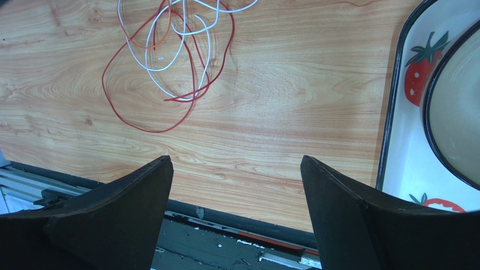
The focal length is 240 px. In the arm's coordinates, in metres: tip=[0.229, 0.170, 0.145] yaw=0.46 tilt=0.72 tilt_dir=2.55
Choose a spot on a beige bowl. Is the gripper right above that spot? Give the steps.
Beige bowl: pixel (450, 98)
Spot straight below the gripper: (286, 119)
Offset right in the image ≈ 0.134 m
Offset up in the image ≈ 0.032 m
Image right, in the arm's axes = (cos(yaw), sin(yaw)) = (cos(0.46), sin(0.46)) = (0.896, 0.444)
Image up, in the arm's axes = (-sin(yaw), cos(yaw)) = (-0.444, 0.896)
Move = offset right × image right + offset up × image up = 0.134 × (0.896, 0.444) + 0.032 × (-0.444, 0.896) = (0.106, 0.088) m
Target = tip + move = (0.229, 0.170) + (0.106, 0.088) = (0.335, 0.258) m
Distance to move = √(0.106² + 0.088²) = 0.138 m
Lined up (within 0.02 m)? 0.138 ≥ 0.02, so no
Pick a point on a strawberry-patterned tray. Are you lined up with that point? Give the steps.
Strawberry-patterned tray: pixel (414, 178)
Spot straight below the gripper: (286, 119)
Offset right in the image ≈ 0.125 m
Offset up in the image ≈ -0.047 m
Image right, in the arm's axes = (cos(yaw), sin(yaw)) = (cos(0.46), sin(0.46)) = (0.896, 0.444)
Image up, in the arm's axes = (-sin(yaw), cos(yaw)) = (-0.444, 0.896)
Move = offset right × image right + offset up × image up = 0.125 × (0.896, 0.444) + (-0.047) × (-0.444, 0.896) = (0.133, 0.013) m
Target = tip + move = (0.229, 0.170) + (0.133, 0.013) = (0.362, 0.183) m
Distance to move = √(0.133² + 0.013²) = 0.134 m
Lined up (within 0.02 m)? 0.134 ≥ 0.02, so no
